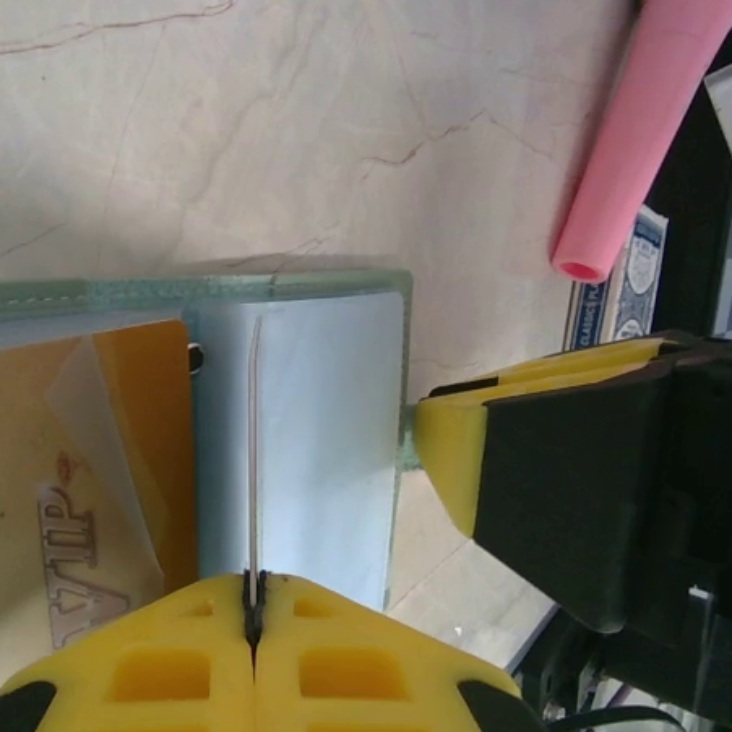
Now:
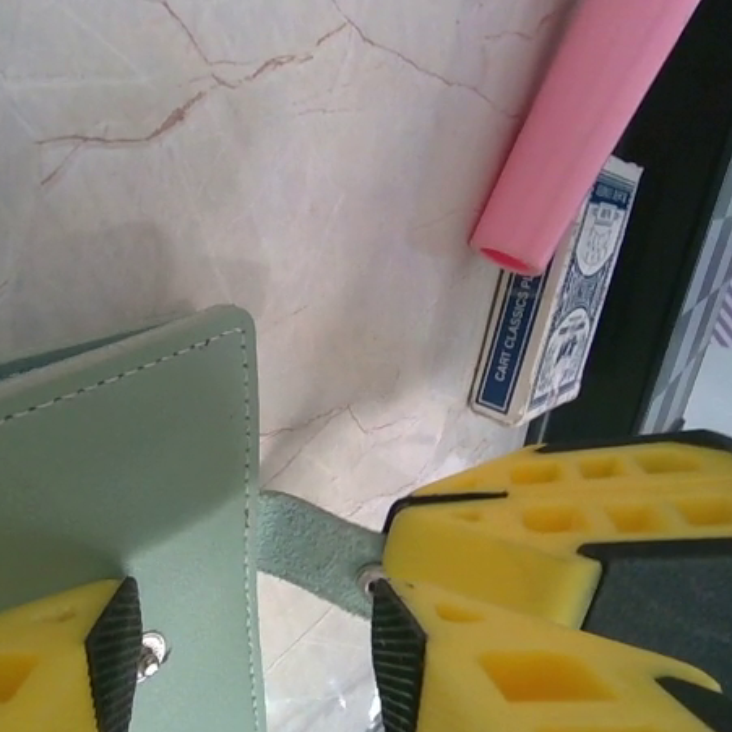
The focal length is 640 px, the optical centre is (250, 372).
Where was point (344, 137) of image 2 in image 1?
[482, 177]
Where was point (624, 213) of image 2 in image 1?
[658, 251]
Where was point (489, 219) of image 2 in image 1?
[564, 242]
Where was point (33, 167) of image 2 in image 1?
[359, 171]
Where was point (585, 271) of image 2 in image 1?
[635, 290]
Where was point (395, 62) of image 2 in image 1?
[506, 135]
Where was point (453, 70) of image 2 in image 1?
[537, 143]
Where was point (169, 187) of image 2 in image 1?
[407, 192]
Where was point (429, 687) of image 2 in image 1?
on the gripper
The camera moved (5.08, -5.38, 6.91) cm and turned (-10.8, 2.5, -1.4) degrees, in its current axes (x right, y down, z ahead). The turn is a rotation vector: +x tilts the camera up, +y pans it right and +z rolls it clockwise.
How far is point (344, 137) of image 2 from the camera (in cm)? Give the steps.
Same point in image 1: (482, 177)
Lens distortion: small
Without the rotation = (482, 177) rotated by (10.8, -2.5, 1.4) degrees = (474, 46)
Parallax in x = 474 - 344 = 130 px
Pixels from centre = 474 - 250 = 224 px
Depth = (focal length · move right - pixels from centre · move ahead) / parallax = (640 · 5.08 - 224 · 6.91) / 130 = (3251.2 - 1547.84) / 130 = 1703.36 / 130 = 13.1 cm
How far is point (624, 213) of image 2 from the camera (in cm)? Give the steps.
Same point in image 1: (658, 251)
Lens distortion: small
Without the rotation = (658, 251) rotated by (10.8, -2.5, 1.4) degrees = (644, 135)
Parallax in y = 135 - 213 = -78 px
Pixels from centre = 135 - 372 = -237 px
Depth = (focal length · move down - pixels from centre · move ahead) / parallax = (640 · (-5.38) - (-237) · 6.91) / (-78) = (-3443.2 - (-1637.67)) / (-78) = -1805.53 / (-78) = 23.1 cm
